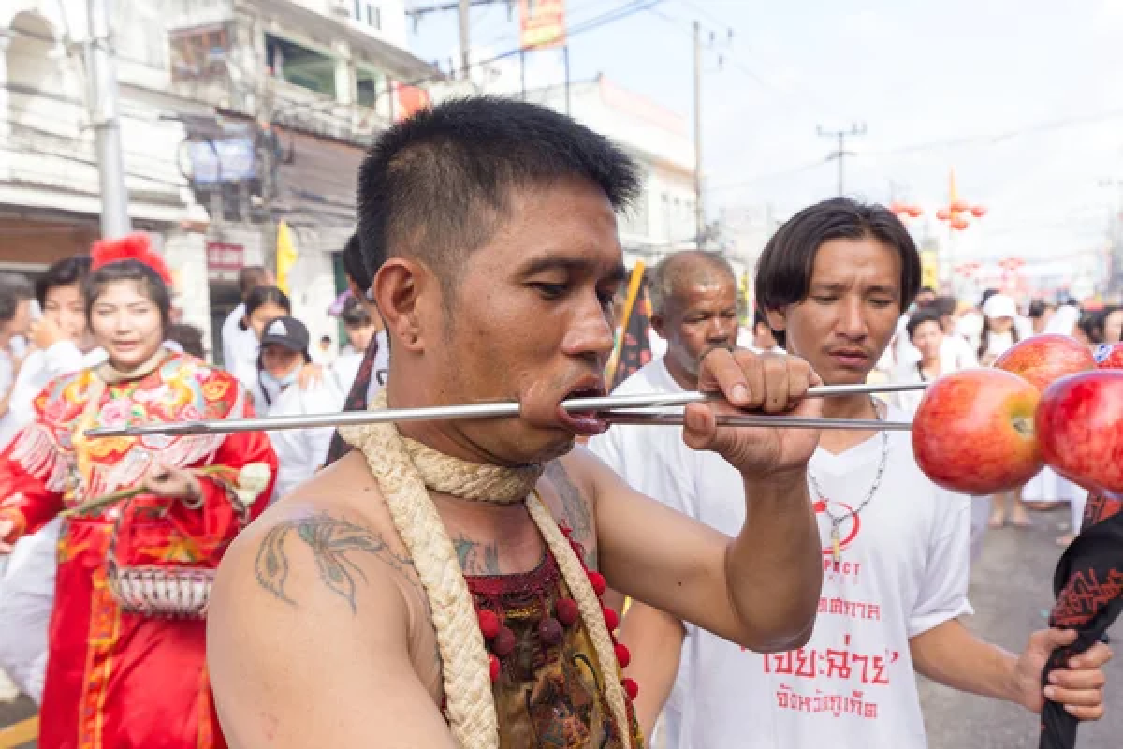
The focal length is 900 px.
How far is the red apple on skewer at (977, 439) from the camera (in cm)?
116.0
